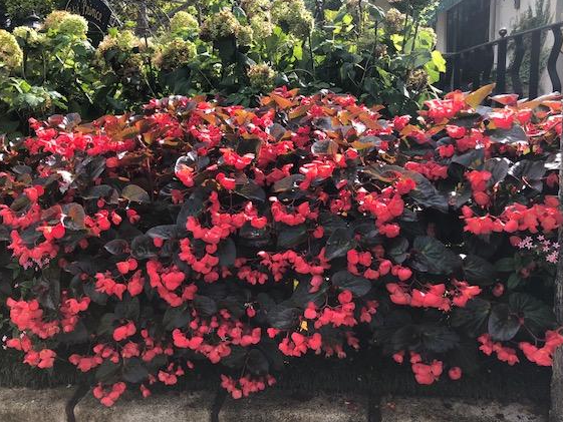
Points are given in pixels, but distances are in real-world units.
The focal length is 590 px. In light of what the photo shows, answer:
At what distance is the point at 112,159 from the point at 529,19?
335 inches

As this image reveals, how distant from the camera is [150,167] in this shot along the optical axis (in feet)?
7.06

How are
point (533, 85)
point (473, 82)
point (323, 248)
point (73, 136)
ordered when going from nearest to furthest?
point (323, 248) → point (73, 136) → point (533, 85) → point (473, 82)

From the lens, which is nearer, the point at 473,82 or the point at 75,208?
the point at 75,208

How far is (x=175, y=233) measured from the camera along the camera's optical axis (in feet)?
6.18

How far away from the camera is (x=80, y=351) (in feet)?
7.57

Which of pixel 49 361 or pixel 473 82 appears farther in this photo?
pixel 473 82

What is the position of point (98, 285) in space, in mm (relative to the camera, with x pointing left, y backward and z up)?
(582, -1874, -237)

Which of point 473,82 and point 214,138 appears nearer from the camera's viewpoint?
point 214,138

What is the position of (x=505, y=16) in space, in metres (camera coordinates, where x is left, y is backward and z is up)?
(-3.91, -10.41, 3.41)

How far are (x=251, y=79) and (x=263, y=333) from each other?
1.50 m

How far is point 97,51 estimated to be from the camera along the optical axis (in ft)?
10.7

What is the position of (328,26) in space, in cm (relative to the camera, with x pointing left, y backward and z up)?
(-27, -340, 106)

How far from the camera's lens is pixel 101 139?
6.99 ft

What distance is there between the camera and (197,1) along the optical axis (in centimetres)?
827

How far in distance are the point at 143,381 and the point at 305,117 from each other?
45.9 inches

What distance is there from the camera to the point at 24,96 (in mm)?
2672

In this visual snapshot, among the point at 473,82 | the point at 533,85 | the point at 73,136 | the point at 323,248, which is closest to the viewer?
the point at 323,248

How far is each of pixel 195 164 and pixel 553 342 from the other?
1227 millimetres

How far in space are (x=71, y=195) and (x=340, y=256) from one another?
0.98m

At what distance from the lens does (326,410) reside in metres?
2.03

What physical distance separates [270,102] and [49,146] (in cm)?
92

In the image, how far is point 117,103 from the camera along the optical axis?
3.32 m
